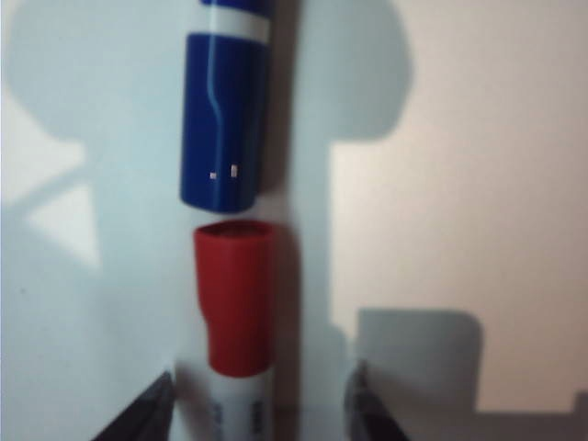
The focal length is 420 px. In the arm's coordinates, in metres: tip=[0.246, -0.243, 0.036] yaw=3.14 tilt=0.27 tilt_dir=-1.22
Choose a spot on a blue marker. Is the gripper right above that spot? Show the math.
Blue marker: at (227, 50)
Going straight down, the gripper lands at: (261, 388)
Error right in the image ≈ -0.004 m
Error up in the image ≈ 0.071 m
Image right, in the arm's axes = (cos(yaw), sin(yaw)) = (cos(3.14), sin(3.14)) = (-1.000, 0.002)
Image up, in the arm's axes = (-sin(yaw), cos(yaw)) = (-0.002, -1.000)
Move = error right × image right + error up × image up = -0.004 × (-1.000, 0.002) + 0.071 × (-0.002, -1.000) = (0.004, -0.071) m
Target = tip + move = (0.246, -0.243) + (0.004, -0.071) = (0.250, -0.314) m
Distance to move = √(0.004² + (-0.071)²) = 0.071 m
Lined up (within 0.02 m)? 0.071 ≥ 0.02, so no
